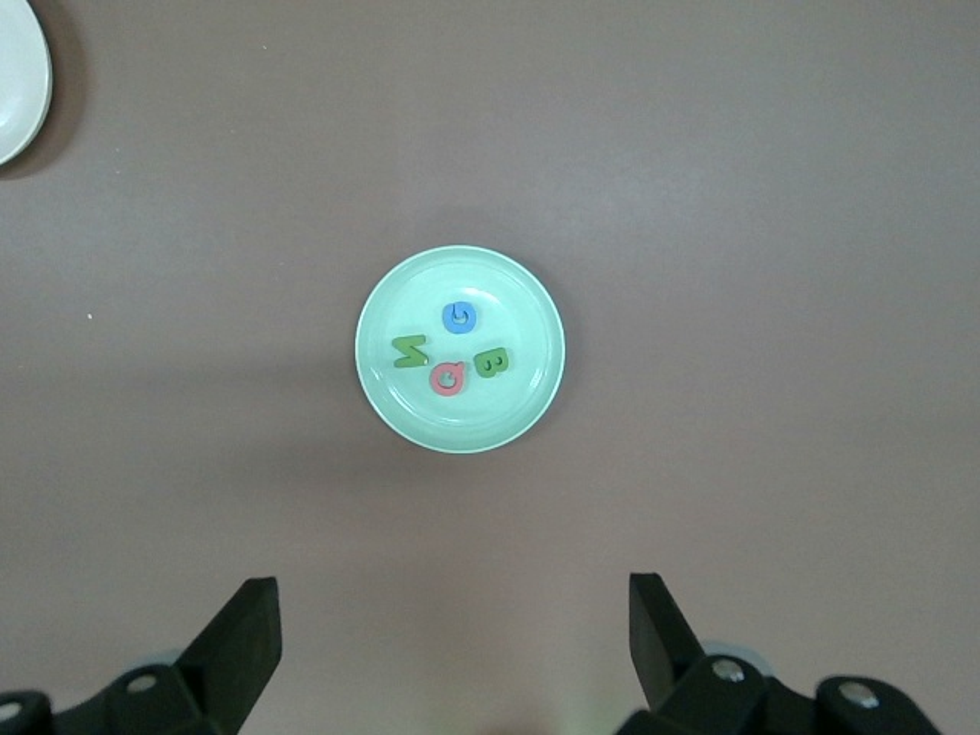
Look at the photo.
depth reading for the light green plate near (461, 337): 582 millimeters.
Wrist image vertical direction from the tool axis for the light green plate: Up.
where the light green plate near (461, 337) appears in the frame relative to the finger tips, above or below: Above.
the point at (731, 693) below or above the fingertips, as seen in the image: Below.
